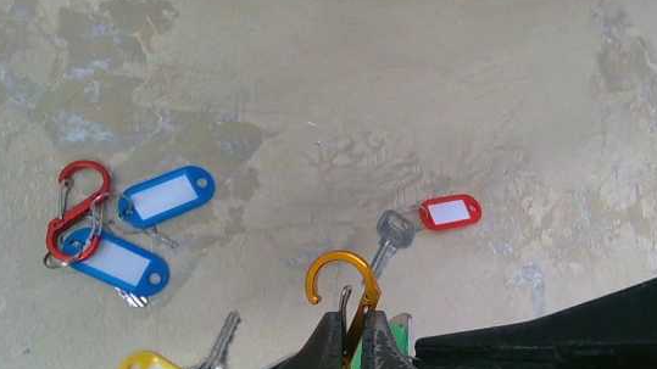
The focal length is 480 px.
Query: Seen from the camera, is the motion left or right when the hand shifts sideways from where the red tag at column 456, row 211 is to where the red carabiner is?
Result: left
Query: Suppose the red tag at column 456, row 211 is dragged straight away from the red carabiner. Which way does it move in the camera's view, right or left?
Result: right
